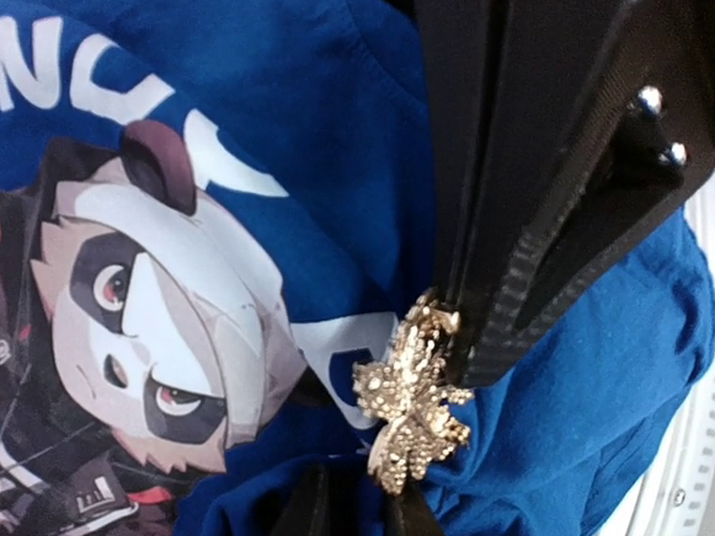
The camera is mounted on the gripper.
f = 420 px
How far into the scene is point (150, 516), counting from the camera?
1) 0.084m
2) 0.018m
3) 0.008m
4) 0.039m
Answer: 1)
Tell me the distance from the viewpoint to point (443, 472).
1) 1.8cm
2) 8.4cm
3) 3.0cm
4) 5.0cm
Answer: 2)
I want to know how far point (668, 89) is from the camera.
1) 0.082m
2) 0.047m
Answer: 2)
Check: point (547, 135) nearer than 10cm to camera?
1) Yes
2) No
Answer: 1)
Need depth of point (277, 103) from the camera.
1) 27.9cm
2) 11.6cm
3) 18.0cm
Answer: 2)
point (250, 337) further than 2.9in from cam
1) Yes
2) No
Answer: 1)
